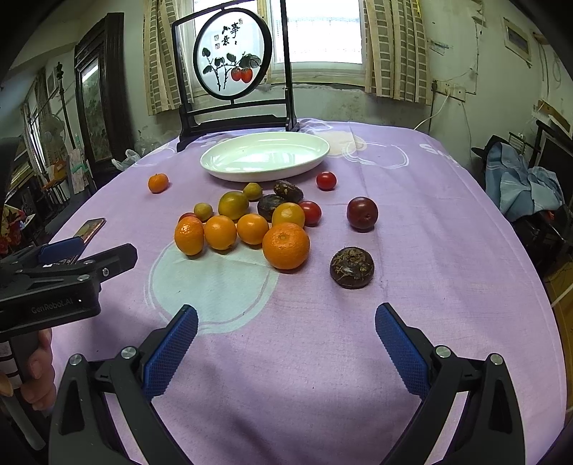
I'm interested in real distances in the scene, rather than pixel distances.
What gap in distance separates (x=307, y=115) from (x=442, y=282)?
115.5 cm

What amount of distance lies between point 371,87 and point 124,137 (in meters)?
1.668

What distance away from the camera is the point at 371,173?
0.356m

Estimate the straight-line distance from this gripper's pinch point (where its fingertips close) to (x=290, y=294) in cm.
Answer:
6.7

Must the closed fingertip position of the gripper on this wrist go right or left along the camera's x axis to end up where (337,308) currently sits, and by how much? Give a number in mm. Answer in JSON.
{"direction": "right", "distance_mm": 41}

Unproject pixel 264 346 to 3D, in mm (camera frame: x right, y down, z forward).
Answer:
(-18, 80, 159)

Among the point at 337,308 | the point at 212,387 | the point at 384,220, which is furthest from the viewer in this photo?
the point at 384,220

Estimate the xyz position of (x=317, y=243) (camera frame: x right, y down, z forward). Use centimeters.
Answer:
(3.3, 0.0, 24.4)

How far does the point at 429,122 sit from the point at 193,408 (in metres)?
1.366

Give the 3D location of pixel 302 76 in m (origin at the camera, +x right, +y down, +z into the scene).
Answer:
(0.075, -0.881, 0.913)

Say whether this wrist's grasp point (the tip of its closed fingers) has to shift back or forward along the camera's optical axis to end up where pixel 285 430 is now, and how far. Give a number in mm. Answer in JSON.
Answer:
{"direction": "back", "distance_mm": 20}

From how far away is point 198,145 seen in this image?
570 mm

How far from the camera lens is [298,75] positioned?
0.912 meters

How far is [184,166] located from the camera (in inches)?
18.01

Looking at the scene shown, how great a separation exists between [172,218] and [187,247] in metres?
0.109

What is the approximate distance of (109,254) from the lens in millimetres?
108

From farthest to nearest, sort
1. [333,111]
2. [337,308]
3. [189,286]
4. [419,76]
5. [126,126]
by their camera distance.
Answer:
[126,126], [333,111], [419,76], [189,286], [337,308]

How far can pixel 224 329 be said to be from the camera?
0.171m

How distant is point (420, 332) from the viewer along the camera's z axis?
0.257ft

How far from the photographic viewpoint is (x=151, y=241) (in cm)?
26.5

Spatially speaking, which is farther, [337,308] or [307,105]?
[307,105]

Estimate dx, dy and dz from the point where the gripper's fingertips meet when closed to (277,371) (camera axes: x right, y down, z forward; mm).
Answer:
(-9, 57, 14)

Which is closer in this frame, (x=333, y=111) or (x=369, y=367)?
(x=369, y=367)

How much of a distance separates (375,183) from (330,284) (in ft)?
0.711

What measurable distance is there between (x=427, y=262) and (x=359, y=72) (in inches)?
44.22

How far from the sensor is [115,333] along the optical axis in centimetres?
16.1

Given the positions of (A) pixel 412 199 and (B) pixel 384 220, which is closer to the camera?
(B) pixel 384 220
